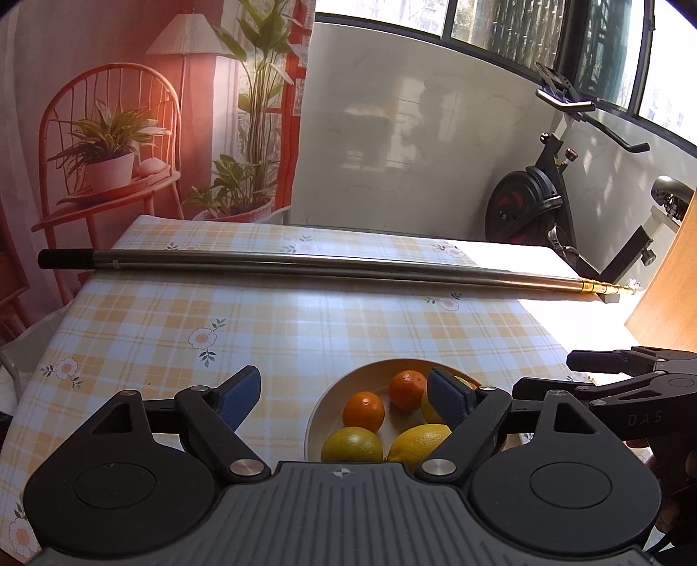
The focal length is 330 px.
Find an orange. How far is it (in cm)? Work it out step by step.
Location: (364, 409)
Edge pixels: (344, 406), (384, 415)
Size in the image = √((384 − 344)² + (415 − 406)²) = 41 px
True size ≈ 3.4 cm
Distance from the camera = focal length × true size ÷ size in the image = 330 × 3.4 ÷ 41 = 27.4 cm
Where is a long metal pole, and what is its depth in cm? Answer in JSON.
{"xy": [158, 260], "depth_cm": 39.3}
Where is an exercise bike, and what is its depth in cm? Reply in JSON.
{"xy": [528, 211], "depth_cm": 117.8}
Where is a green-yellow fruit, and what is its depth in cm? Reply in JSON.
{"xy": [352, 443], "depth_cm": 21.6}
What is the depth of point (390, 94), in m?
1.23
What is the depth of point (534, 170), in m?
1.14
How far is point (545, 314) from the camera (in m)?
0.46
